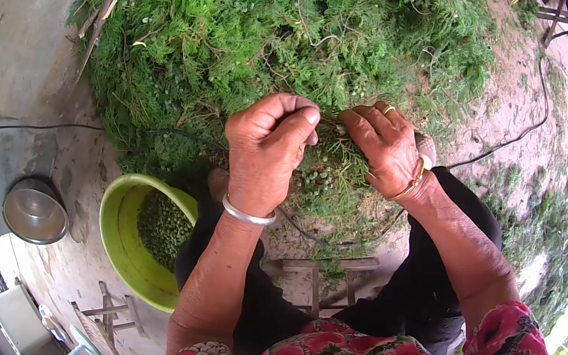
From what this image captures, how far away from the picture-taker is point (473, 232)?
20.8 cm

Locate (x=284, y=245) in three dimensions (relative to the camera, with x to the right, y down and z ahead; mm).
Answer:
(0, 222, 735)

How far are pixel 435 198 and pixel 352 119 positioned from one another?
0.444ft

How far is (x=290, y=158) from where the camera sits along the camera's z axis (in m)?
0.193

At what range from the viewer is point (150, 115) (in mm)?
581

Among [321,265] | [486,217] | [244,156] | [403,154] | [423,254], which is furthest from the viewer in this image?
[321,265]

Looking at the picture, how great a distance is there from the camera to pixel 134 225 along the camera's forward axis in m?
0.738

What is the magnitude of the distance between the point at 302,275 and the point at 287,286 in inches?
2.65

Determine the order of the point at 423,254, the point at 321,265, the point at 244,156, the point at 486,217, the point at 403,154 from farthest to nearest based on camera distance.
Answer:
the point at 321,265 → the point at 423,254 → the point at 486,217 → the point at 403,154 → the point at 244,156

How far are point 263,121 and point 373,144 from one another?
0.350ft

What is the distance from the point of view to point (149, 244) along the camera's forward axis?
0.769 m

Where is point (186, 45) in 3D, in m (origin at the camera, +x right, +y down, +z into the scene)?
(-0.214, -0.274, 0.409)

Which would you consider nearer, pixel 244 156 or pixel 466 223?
pixel 244 156

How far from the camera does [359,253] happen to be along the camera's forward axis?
0.704m

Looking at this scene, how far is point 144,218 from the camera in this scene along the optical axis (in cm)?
75.1

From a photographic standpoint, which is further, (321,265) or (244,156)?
(321,265)

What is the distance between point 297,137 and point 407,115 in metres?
0.593

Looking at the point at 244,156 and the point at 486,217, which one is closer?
the point at 244,156

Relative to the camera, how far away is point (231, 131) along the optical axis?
19.2 cm

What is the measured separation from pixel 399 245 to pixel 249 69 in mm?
734

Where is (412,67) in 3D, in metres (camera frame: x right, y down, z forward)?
(0.389, -0.326, 0.572)

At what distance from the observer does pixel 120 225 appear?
2.221 feet

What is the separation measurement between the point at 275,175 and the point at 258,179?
14mm
